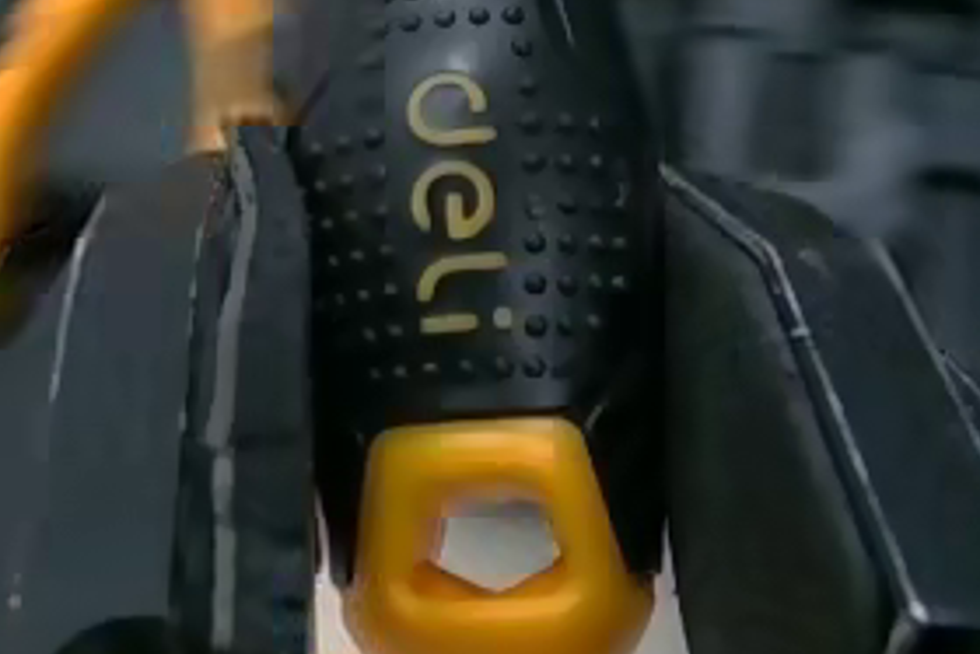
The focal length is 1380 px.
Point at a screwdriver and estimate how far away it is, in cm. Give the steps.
Pixel: (474, 155)
Endpoints: (305, 80), (634, 76)
Apparent size = sqrt((634 - 305)**2 + (80 - 76)**2) = 329 px
Real size ~ 2.1 cm
Distance from the camera = focal length * real size / apparent size = 1380 * 2.1 / 329 = 8.8 cm
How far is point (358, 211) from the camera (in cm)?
8.4
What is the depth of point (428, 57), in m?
0.09
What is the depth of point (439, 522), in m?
0.08
